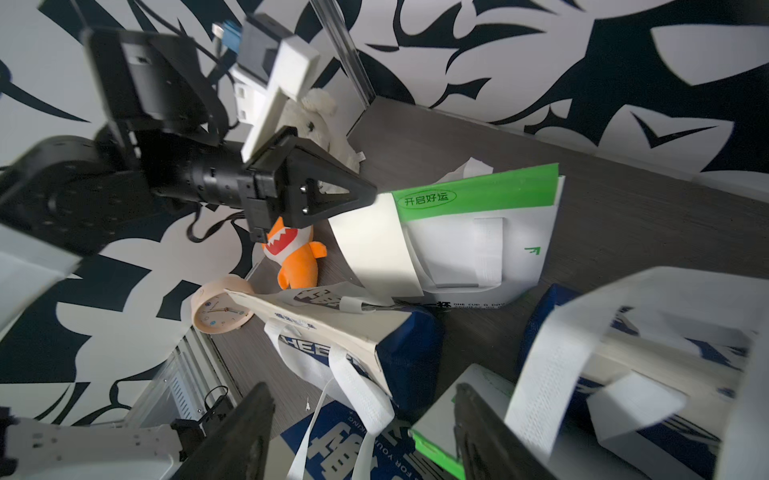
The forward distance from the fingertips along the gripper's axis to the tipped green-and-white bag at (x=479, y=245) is 0.173 meters.
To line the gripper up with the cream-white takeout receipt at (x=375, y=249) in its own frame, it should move 0.003 meters to the right and 0.049 meters down.
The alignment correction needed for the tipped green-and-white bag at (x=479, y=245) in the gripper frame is 0.105 meters to the right and 0.032 meters down.
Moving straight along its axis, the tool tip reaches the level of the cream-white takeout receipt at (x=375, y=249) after 0.195 meters.
